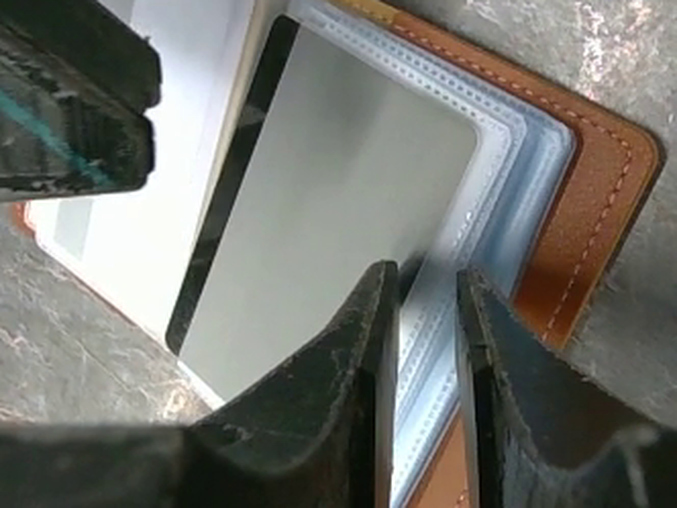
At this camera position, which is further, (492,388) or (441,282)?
(441,282)

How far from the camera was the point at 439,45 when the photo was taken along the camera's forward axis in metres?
0.149

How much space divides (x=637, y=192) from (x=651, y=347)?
2.8 centimetres

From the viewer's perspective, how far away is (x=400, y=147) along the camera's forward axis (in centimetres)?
15.3

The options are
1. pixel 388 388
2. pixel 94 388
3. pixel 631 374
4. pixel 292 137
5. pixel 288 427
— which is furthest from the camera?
pixel 94 388

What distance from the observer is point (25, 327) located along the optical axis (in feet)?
0.869

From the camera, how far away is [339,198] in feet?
0.538

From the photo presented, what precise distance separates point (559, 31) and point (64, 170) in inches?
3.42

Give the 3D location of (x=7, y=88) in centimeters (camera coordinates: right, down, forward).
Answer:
(-4.9, -2.5, 12.3)

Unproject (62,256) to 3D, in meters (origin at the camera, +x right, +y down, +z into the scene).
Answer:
(-0.072, 0.000, 0.222)

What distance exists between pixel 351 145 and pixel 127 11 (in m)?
0.070

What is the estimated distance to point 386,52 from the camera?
6.00 inches

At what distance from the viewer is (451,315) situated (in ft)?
0.498

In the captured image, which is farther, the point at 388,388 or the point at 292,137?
the point at 292,137

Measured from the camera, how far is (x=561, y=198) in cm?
13.8

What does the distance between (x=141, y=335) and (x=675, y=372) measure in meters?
0.146

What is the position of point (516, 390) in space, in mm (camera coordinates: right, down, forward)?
(20, 15, 87)

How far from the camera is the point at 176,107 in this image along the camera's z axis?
18.7 centimetres

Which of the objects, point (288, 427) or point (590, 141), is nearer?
point (288, 427)

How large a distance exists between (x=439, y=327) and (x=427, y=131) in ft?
0.123

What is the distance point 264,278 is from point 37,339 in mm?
113

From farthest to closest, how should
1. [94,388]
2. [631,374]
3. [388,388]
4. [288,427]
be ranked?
[94,388]
[631,374]
[388,388]
[288,427]

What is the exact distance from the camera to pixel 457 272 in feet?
0.450
